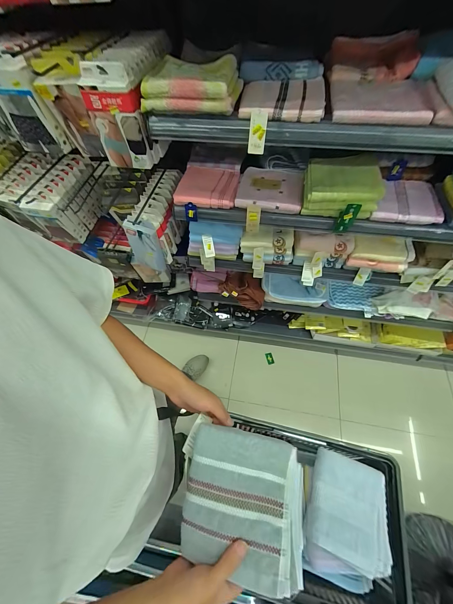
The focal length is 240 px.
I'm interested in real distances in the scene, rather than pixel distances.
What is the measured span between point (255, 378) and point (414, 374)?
0.974m

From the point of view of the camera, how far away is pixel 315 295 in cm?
111.4

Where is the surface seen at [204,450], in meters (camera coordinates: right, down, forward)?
(-0.037, 0.244, 0.393)

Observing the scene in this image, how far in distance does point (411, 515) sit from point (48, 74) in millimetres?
2067

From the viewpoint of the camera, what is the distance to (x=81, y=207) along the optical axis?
37.42 inches

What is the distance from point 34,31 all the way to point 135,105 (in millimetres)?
398

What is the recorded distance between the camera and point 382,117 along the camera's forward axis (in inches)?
19.02

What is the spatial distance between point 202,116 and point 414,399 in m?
1.772

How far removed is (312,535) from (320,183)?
0.848 metres

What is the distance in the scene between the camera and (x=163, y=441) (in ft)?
1.665

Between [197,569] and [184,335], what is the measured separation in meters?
1.302

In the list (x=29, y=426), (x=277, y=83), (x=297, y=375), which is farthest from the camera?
(x=297, y=375)

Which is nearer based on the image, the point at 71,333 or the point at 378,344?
the point at 71,333

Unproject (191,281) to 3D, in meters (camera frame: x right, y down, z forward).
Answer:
(-0.173, -0.098, 1.170)

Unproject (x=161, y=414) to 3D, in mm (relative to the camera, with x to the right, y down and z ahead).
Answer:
(-134, 231, 493)

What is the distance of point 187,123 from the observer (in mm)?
528

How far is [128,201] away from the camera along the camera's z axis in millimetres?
885

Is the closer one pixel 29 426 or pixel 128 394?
pixel 29 426

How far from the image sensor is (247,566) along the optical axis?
32.4 cm

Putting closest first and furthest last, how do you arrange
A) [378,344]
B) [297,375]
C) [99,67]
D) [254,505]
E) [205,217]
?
[254,505], [99,67], [205,217], [378,344], [297,375]

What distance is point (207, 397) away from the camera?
437 mm

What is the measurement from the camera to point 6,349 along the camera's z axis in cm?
21.1

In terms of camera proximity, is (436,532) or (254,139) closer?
(254,139)
